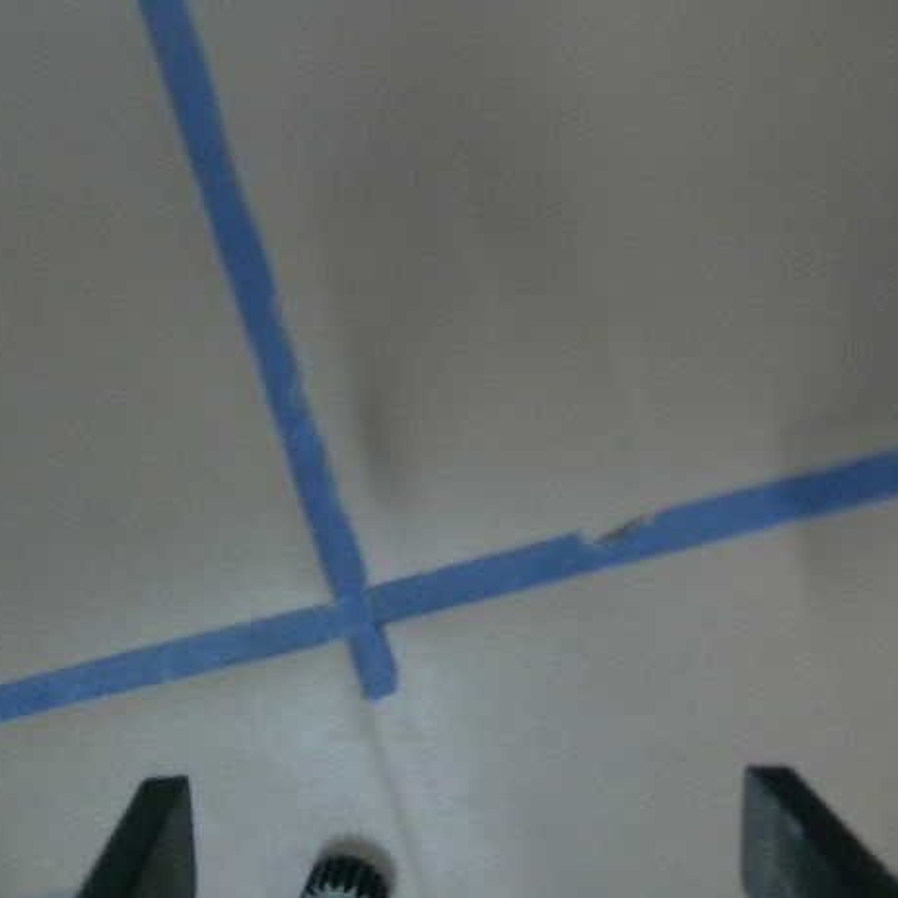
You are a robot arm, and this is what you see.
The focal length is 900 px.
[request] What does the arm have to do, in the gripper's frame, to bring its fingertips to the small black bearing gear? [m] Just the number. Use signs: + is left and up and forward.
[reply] 0.024, -0.056, 0.059
